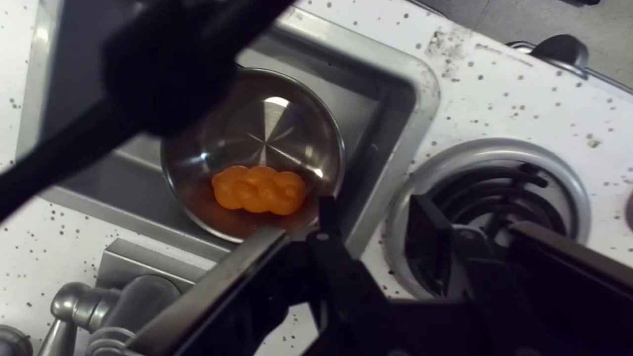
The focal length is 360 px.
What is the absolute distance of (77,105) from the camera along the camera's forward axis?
10.04 inches

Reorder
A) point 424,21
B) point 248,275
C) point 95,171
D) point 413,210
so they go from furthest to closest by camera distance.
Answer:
point 95,171 → point 424,21 → point 413,210 → point 248,275

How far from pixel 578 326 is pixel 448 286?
0.04 meters

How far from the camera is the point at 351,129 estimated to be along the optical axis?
0.25 metres

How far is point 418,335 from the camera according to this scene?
8.1 centimetres

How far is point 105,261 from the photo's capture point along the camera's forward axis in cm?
28.7

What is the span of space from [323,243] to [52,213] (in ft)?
0.90

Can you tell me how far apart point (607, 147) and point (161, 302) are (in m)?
0.32

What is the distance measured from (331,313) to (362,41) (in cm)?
16.0

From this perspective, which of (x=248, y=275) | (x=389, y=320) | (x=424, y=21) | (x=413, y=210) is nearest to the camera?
(x=389, y=320)

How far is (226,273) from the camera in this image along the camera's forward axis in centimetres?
10.3

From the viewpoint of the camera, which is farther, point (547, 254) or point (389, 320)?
point (547, 254)

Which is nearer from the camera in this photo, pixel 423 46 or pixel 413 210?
pixel 413 210

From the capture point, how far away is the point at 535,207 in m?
0.23

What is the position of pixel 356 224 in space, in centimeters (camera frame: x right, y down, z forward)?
(2.7, 3.1, 24.3)

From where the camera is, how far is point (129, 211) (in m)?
0.25

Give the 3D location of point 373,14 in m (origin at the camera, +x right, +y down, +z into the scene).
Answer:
(0.033, -0.097, 0.213)

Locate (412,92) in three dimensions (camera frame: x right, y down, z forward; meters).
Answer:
(0.057, -0.051, 0.216)

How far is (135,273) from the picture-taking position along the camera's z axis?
0.29 metres

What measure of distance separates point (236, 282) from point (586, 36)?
0.91m

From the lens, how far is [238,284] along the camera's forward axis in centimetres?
9.9

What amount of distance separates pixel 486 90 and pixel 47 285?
0.38 meters
